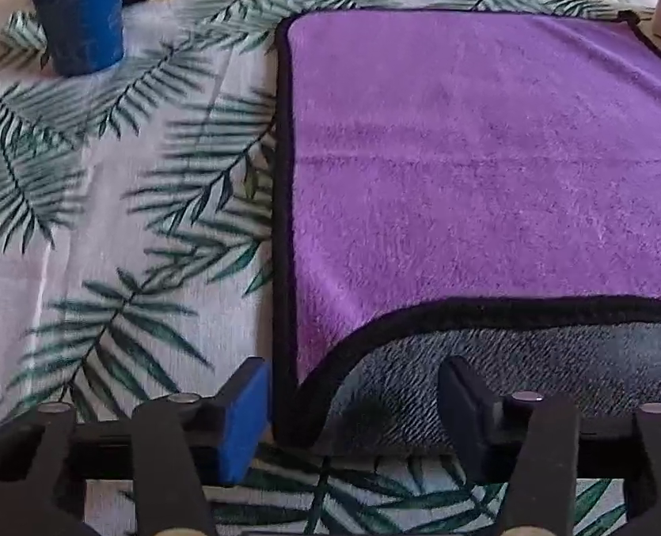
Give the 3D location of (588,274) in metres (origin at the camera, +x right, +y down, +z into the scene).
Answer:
(0.102, 0.004, 0.219)

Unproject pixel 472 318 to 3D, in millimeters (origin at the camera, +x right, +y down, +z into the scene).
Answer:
(41, 15, 167)

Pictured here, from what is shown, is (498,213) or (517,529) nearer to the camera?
(517,529)

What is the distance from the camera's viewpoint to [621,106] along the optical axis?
1.011 feet

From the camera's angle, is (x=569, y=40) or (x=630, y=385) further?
(x=569, y=40)

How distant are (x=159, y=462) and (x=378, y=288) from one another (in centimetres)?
14.1

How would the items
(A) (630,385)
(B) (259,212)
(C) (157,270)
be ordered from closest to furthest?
1. (A) (630,385)
2. (C) (157,270)
3. (B) (259,212)

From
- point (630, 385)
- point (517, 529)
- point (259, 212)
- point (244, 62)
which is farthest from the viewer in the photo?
point (244, 62)

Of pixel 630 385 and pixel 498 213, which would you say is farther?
pixel 498 213

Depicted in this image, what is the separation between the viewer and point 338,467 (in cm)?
17.1

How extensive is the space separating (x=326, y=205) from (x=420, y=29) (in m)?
0.193

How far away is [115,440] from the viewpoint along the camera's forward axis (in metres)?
0.090

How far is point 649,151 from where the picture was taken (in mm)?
277

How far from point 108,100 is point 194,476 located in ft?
0.931

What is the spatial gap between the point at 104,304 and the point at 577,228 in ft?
0.640

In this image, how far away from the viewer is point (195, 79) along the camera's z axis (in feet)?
1.069

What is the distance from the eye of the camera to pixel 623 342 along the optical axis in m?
0.172

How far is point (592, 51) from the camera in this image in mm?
353

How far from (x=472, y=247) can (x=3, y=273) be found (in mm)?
194

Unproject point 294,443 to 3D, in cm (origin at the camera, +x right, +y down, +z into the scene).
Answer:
(-1.0, 4.9, 16.0)

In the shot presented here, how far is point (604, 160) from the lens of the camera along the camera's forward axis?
10.64 inches

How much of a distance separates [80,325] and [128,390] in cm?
4.2

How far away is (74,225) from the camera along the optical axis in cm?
24.1
